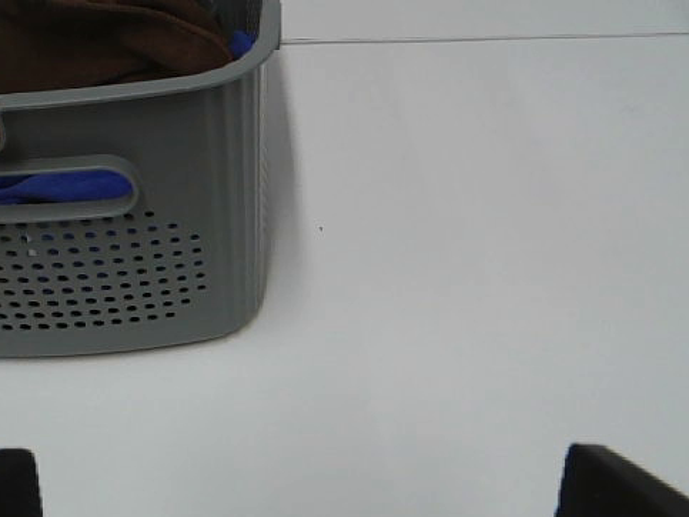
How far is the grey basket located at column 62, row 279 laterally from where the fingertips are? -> 12.6 centimeters left, approximately.
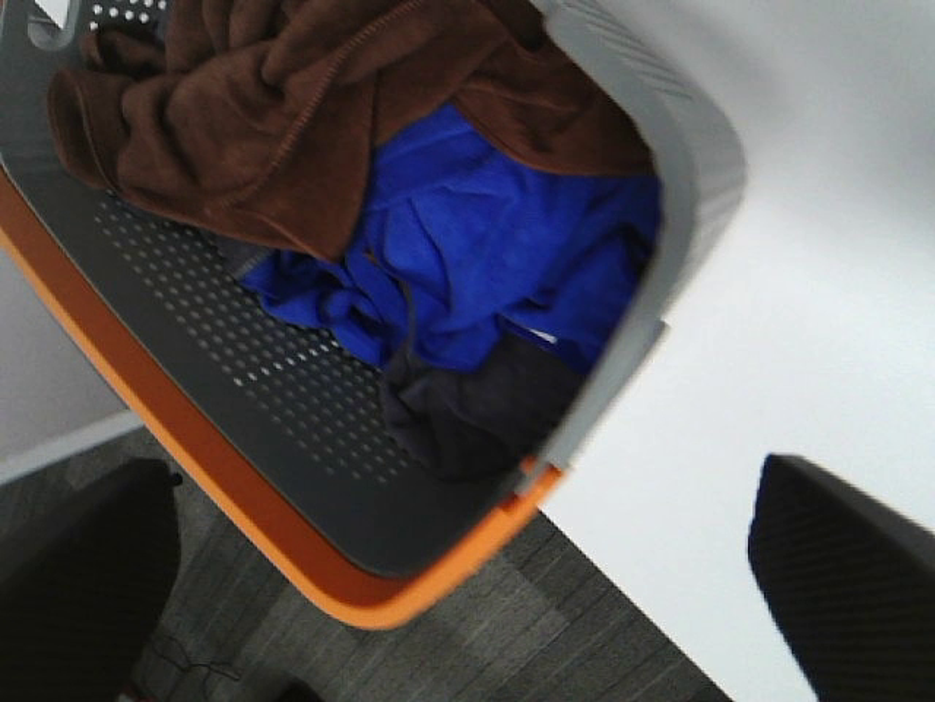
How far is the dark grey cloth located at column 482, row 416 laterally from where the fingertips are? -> 1.4 centimeters right, approximately.
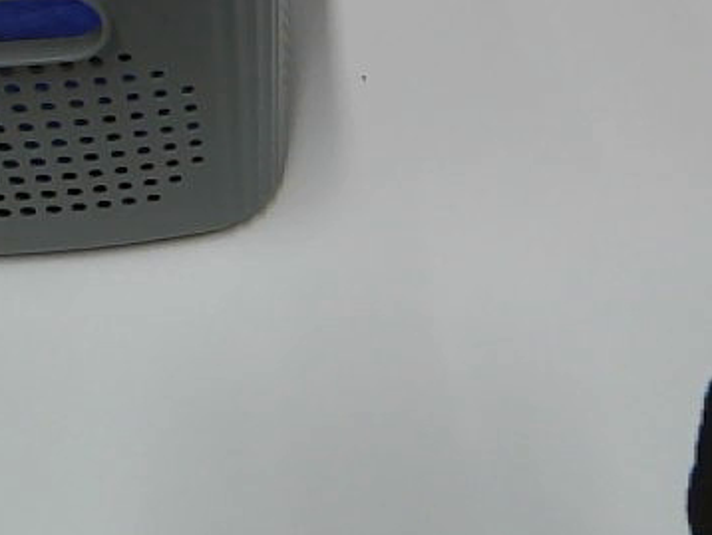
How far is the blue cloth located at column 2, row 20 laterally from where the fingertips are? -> 11.2 centimeters left, approximately.
